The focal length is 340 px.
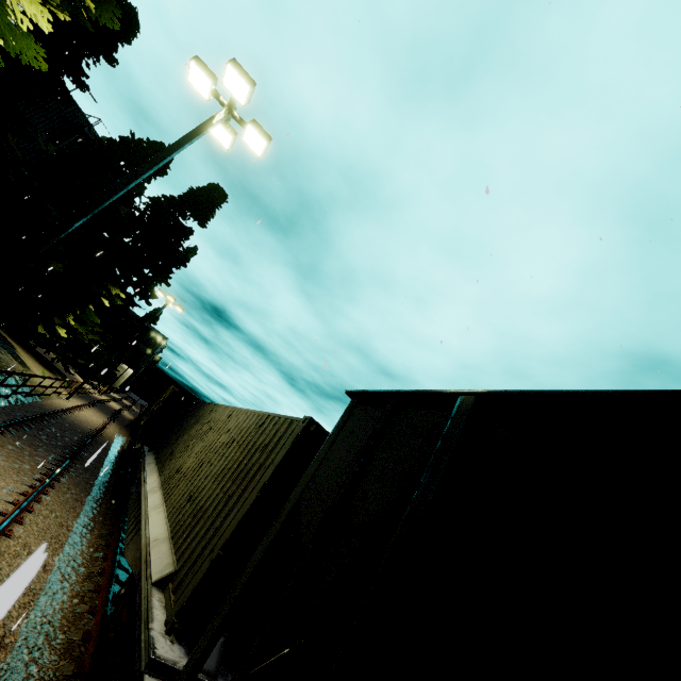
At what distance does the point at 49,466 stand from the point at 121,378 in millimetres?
64884

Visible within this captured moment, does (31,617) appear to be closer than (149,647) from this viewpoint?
No

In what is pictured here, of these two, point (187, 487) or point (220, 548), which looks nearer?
point (220, 548)

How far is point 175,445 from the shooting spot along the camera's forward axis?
35.1 ft

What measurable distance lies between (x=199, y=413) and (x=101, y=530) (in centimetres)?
392

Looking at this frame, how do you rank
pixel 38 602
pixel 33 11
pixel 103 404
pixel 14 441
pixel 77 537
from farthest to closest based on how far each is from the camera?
pixel 103 404, pixel 14 441, pixel 77 537, pixel 33 11, pixel 38 602

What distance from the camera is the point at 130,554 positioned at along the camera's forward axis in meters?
6.02

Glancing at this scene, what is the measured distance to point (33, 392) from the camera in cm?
1839

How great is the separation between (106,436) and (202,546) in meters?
20.8

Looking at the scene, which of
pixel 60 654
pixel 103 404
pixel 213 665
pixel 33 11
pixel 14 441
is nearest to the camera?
pixel 213 665

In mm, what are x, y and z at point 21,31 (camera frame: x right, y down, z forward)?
(-4965, -4816, 5305)

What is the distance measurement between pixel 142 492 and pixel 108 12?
9874 mm

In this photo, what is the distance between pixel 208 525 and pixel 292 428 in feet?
5.63

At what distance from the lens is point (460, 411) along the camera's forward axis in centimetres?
220

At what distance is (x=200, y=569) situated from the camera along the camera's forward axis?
3859 millimetres

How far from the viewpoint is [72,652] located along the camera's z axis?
469cm

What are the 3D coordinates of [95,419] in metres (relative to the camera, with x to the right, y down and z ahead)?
(-16.94, 5.47, 23.52)

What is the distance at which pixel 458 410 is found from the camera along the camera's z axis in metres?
2.22

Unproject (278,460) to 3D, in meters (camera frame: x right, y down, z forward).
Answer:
(-0.80, 1.54, 4.37)

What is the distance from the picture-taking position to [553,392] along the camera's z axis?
1.79 meters

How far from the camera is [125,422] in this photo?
111 ft

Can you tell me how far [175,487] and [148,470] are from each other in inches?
142

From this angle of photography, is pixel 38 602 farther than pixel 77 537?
No
